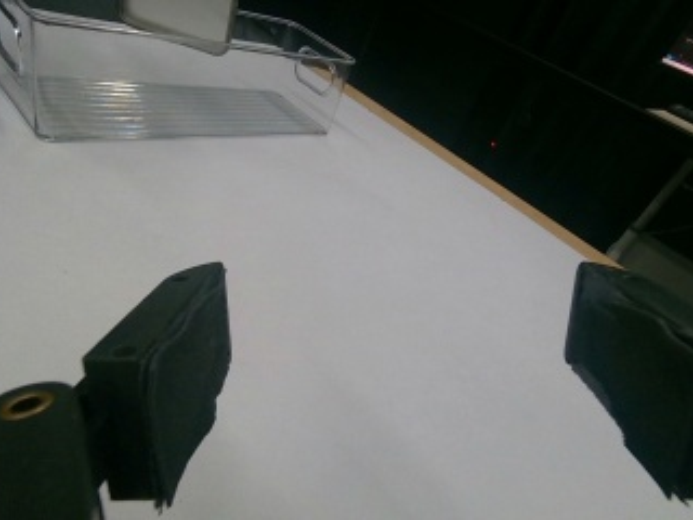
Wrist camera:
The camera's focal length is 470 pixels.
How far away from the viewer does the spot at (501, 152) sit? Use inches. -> 61.8 inches
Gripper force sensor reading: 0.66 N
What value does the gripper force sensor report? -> 0.66 N
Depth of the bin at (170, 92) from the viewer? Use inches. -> 14.2 inches
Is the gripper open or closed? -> It is open.
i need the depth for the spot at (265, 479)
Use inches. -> 6.7 inches
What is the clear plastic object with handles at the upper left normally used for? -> Storing or organizing items
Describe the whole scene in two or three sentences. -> Two dark gripper fingers reach in from the left and right over a mostly bare white tabletop. A clear plastic bin with handles sits at the upper left, with a pale object at its top edge. Beyond the table's tan edge, the background is very dark, with a small red light and part of a lit screen.
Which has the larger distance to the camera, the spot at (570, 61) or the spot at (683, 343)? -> the spot at (570, 61)
